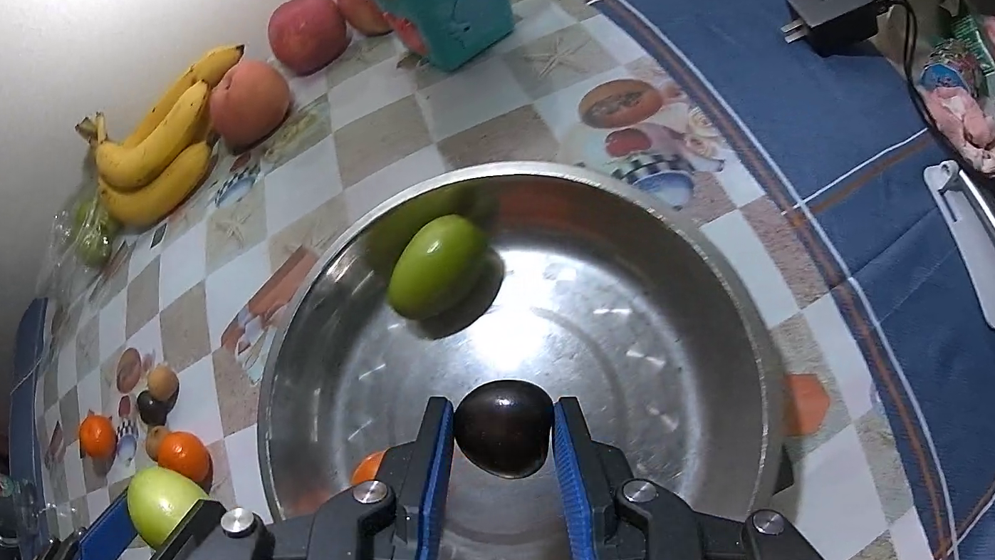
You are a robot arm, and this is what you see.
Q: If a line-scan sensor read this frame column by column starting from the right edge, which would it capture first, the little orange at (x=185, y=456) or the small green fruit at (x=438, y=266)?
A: the small green fruit
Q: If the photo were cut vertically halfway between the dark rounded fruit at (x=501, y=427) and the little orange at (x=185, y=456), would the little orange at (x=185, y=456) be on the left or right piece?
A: left
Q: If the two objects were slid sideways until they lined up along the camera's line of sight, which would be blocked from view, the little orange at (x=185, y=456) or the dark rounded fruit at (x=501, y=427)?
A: the little orange
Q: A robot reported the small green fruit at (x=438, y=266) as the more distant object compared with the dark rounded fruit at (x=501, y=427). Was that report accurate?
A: yes
